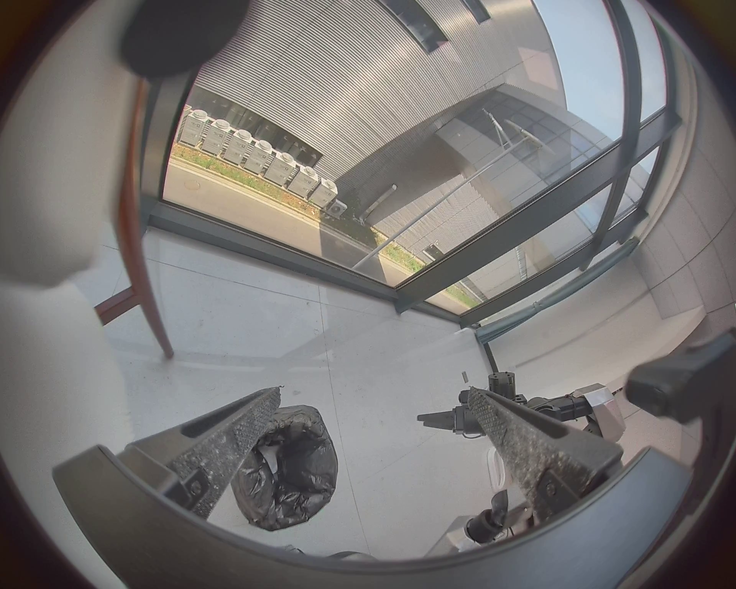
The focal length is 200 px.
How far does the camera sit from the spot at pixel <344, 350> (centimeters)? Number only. 92.6
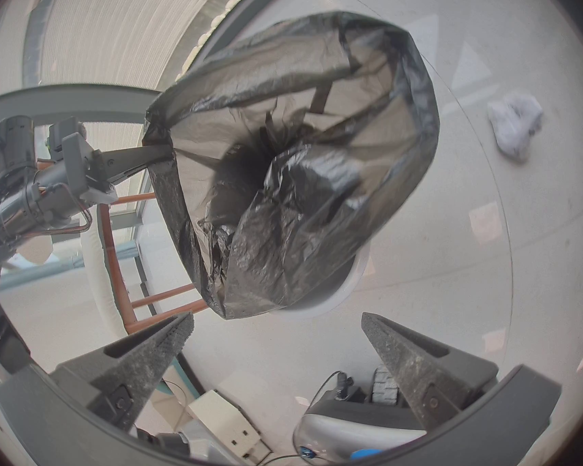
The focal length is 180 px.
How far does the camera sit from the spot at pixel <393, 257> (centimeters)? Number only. 33.7
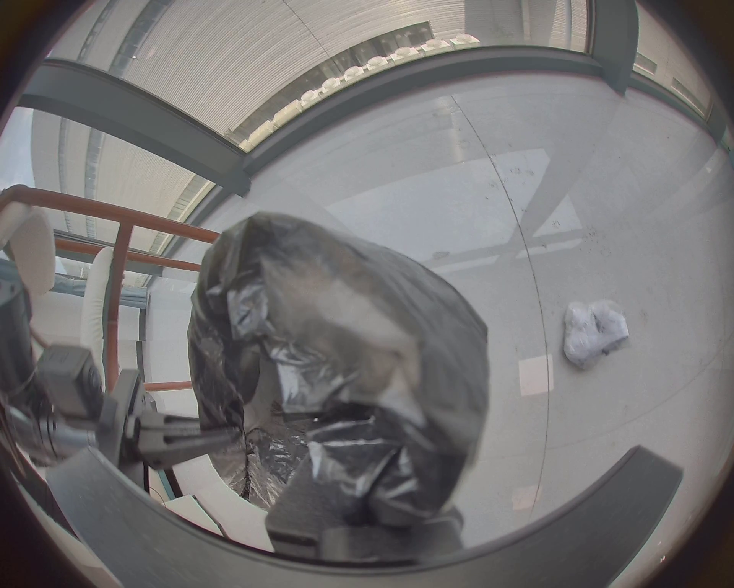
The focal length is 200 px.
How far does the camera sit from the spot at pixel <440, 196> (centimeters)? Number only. 36.9
